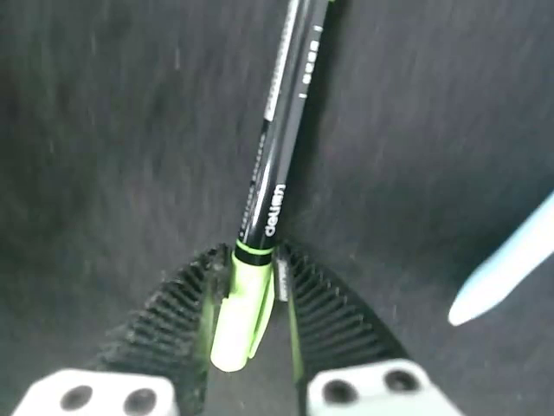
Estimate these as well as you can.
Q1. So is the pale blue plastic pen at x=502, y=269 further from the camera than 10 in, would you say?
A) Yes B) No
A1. B) No

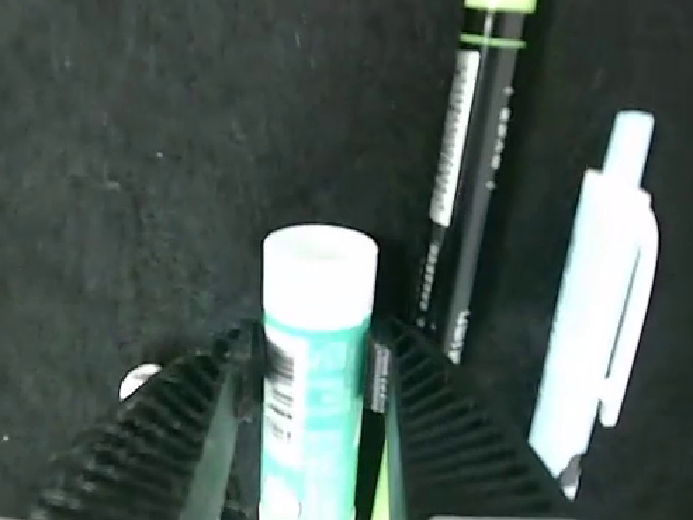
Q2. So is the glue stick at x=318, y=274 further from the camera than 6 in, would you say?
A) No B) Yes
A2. A) No

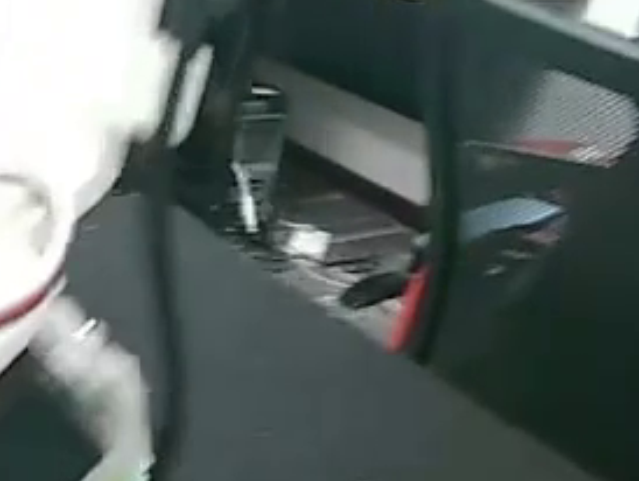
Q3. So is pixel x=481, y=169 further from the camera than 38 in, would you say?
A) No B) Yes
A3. A) No

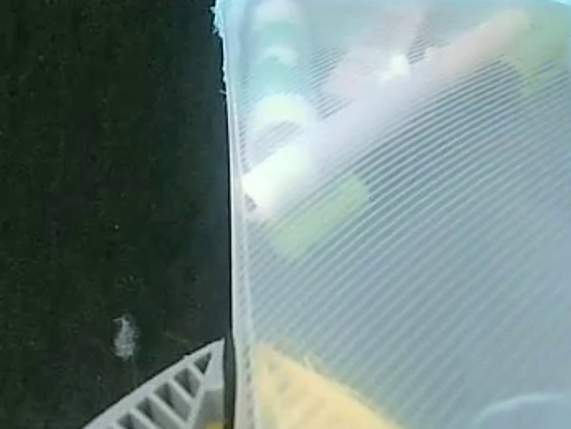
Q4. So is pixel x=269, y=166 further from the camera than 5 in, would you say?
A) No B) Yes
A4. B) Yes

